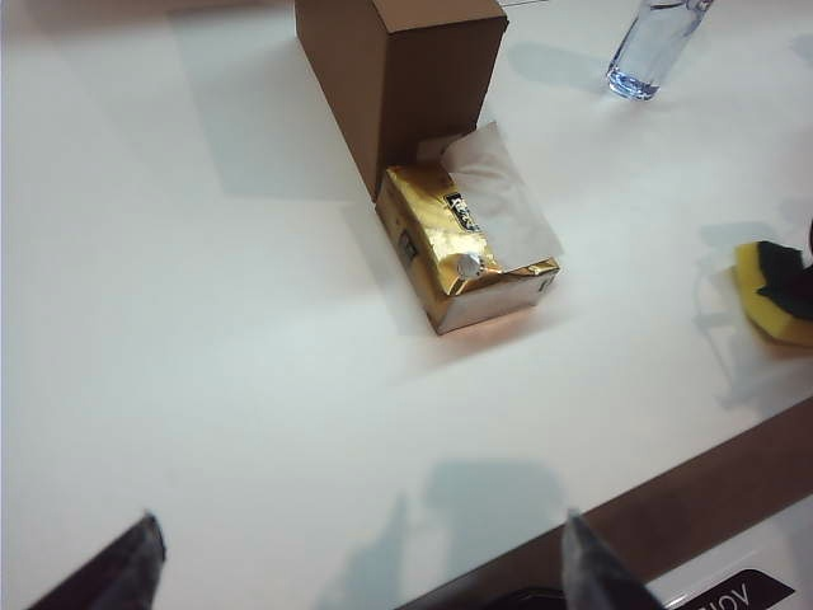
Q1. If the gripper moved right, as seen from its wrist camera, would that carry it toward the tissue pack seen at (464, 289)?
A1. yes

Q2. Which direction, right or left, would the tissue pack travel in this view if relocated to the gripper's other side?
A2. left

